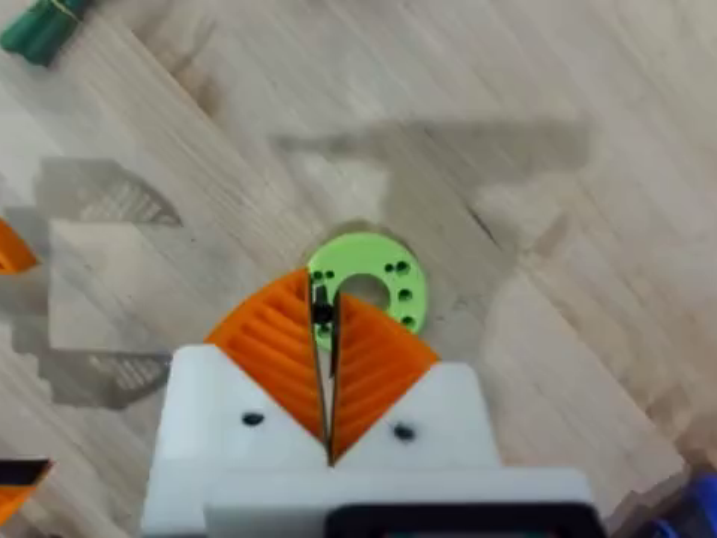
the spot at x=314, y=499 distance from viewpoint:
4.0 in.
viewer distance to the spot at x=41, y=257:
15.0 in.
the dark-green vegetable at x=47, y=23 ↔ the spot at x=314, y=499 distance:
14.2 in.
